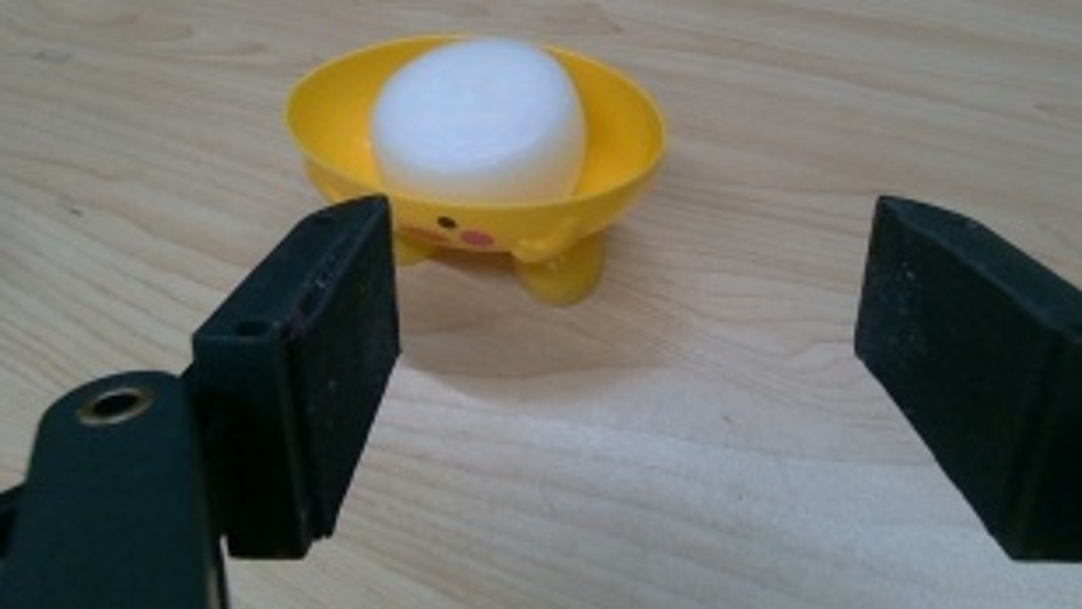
what is distance of the yellow bowl @ (548,232) to the camera

217 millimetres

The white ball @ (477,117): how wide?

63 millimetres

i need the depth for the white ball @ (477,117)

221 millimetres

